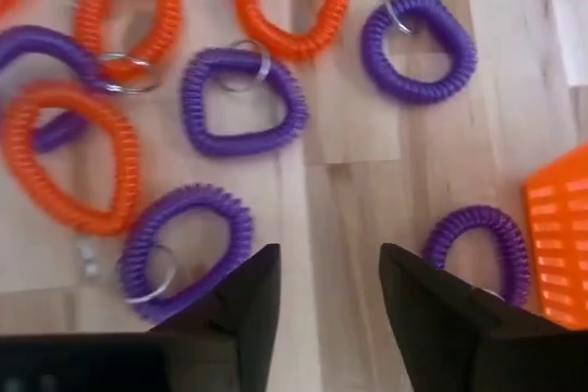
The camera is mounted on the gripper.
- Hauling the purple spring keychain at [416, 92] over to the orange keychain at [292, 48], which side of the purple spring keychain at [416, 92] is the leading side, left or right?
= left
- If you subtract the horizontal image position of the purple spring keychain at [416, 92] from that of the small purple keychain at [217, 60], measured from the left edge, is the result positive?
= no
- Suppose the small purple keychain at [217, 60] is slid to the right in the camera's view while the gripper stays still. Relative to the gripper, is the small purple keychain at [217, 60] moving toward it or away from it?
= toward it
